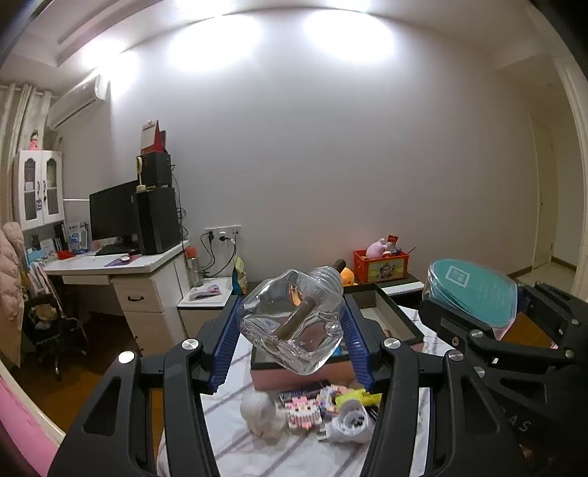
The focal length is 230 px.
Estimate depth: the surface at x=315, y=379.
11.6 in
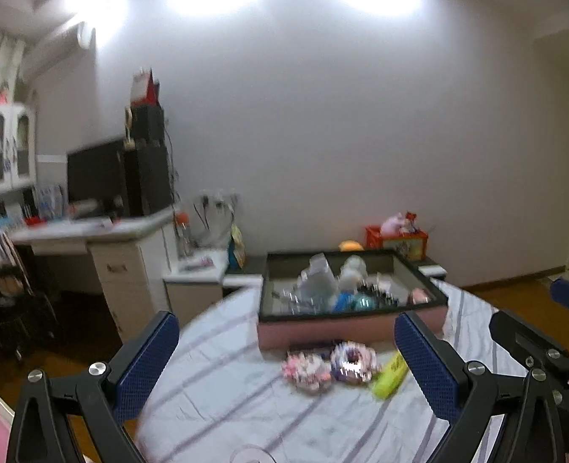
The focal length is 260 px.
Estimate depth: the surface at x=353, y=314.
12.4 in
